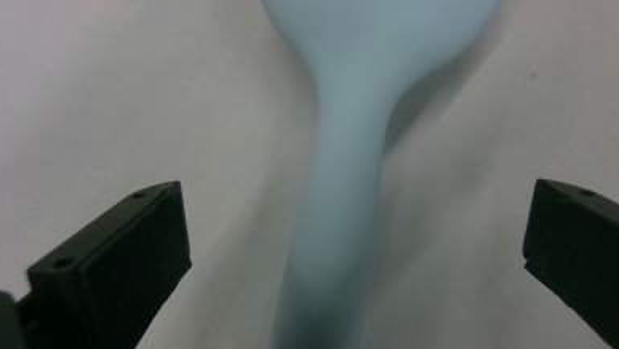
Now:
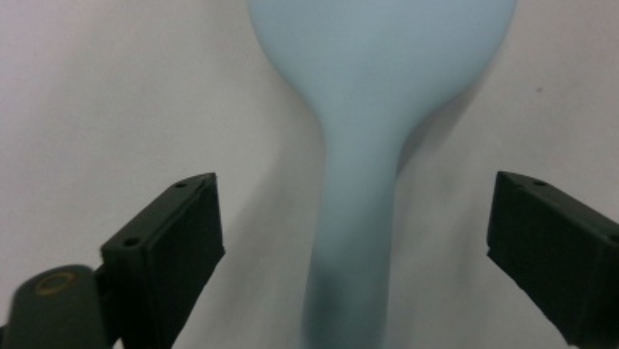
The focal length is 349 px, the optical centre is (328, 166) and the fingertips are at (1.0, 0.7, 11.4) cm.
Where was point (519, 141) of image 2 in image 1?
[513, 127]
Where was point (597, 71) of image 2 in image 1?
[591, 61]
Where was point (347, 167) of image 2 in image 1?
[336, 139]
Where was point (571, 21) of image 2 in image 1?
[567, 12]
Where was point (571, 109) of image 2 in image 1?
[566, 97]
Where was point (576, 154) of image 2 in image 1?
[571, 143]
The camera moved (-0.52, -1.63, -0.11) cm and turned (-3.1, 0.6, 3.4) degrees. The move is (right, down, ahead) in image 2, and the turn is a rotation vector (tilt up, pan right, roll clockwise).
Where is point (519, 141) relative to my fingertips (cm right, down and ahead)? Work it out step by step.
Same point in image 1: (513, 127)
Lens distortion: small
With the camera's turn undone = (513, 127) rotated by (3.1, -0.6, -3.4) degrees = (507, 97)
Disparity in y = 97 - 141 = -44 px
Pixels from centre = 97 - 166 = -69 px
Depth = (focal length * move down - pixels from centre * move ahead) / disparity = (349 * (-1.63) - (-69) * (-0.11)) / (-44) = (-568.87 - 7.59) / (-44) = -576.46 / (-44) = 13.1 cm
Right of the camera = (x - centre x) * depth / focal length = (519 - 328) * 13.1 / 349 = 7.2 cm
Down from the camera = (y - centre y) * depth / focal length = (141 - 166) * 13.1 / 349 = -0.9 cm
Offset = (right, down, depth) - fingertips = (7.2, -0.9, 13.1) - (1.0, 0.7, 11.4) = (6.2, -1.6, 1.7) cm
Between the fingers? no
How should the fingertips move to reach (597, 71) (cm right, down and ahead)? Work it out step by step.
Same point in image 1: (591, 61)
Lens distortion: small
With the camera's turn undone = (591, 61) rotated by (3.1, -0.6, -3.4) degrees = (583, 25)
Disparity in y = 25 - 71 = -46 px
Pixels from centre = 25 - 166 = -141 px
Depth = (focal length * move down - pixels from centre * move ahead) / disparity = (349 * (-1.63) - (-141) * (-0.11)) / (-46) = (-568.87 - 15.51) / (-46) = -584.38 / (-46) = 12.7 cm
Right of the camera = (x - centre x) * depth / focal length = (597 - 328) * 12.7 / 349 = 9.8 cm
Down from the camera = (y - centre y) * depth / focal length = (71 - 166) * 12.7 / 349 = -3.5 cm
Offset = (right, down, depth) - fingertips = (9.8, -3.5, 12.7) - (1.0, 0.7, 11.4) = (8.8, -4.2, 1.3) cm
Between the fingers? no
